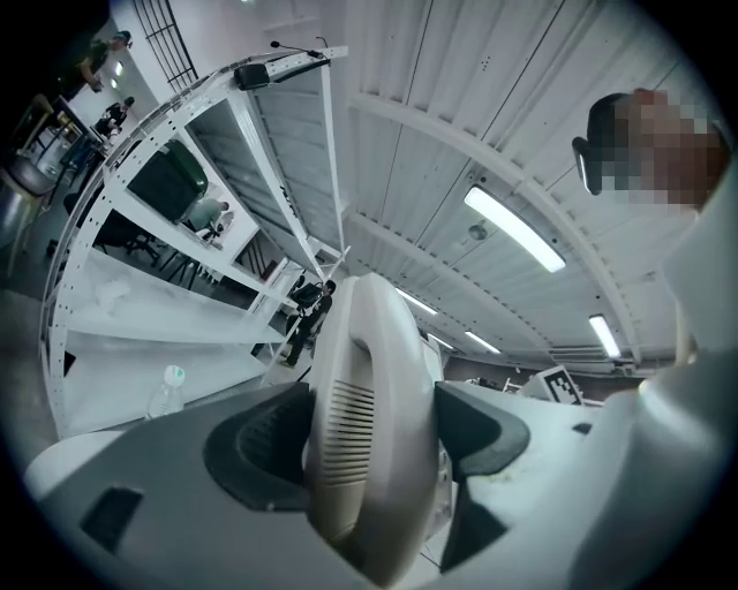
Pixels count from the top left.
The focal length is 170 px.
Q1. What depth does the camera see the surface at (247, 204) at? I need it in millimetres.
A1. 1128 mm

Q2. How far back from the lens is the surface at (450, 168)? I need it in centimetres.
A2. 151 cm

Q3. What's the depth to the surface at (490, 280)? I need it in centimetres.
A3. 263 cm

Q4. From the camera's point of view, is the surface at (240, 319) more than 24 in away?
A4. Yes

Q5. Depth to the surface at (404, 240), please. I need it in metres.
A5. 3.04 m

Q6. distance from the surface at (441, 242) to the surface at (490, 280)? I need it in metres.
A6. 1.10 m

